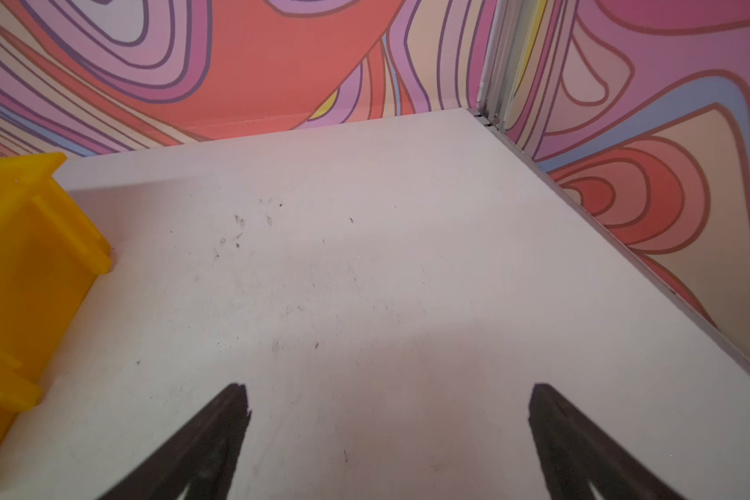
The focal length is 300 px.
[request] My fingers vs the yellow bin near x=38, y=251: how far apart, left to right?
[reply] 20.3 cm to the left
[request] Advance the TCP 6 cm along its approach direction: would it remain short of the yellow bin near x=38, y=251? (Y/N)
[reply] Y
